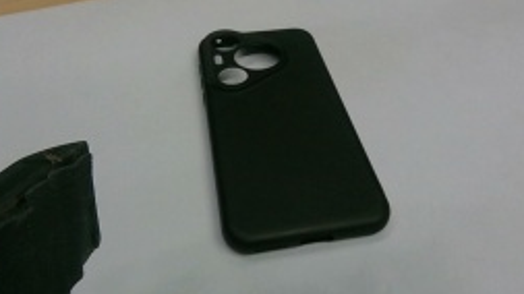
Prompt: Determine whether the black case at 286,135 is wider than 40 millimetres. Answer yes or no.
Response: yes

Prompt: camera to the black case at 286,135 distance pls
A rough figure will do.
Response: 24 centimetres

